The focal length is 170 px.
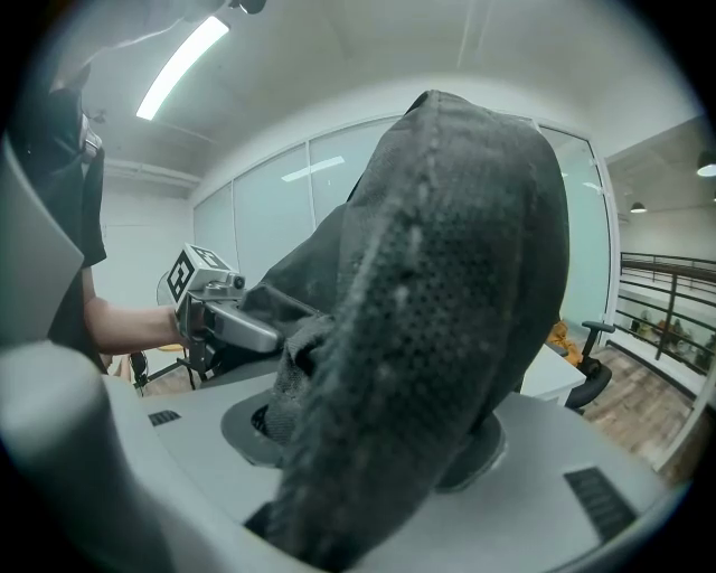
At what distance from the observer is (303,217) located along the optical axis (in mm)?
1390

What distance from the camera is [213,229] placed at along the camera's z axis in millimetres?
1725

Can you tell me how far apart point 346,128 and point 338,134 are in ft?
0.306

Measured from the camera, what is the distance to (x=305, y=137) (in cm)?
124.0

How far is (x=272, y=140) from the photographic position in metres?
1.321

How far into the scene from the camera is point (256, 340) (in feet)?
0.458

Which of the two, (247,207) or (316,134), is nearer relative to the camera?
(316,134)

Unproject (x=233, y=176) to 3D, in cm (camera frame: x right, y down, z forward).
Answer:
(-148.5, -128.4, 150.9)

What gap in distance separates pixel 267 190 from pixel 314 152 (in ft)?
1.956

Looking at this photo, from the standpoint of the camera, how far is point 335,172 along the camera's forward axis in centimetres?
126.5

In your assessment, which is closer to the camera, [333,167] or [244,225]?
[333,167]

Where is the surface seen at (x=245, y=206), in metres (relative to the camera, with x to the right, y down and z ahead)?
(-1.239, -0.857, 1.538)

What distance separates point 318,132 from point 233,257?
63.16 inches

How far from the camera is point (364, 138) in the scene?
115.5cm

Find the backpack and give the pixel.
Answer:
(449, 280)

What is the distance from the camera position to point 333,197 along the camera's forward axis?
1.304 metres

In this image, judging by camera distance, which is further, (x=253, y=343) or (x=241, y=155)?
(x=241, y=155)

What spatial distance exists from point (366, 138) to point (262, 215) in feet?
3.977
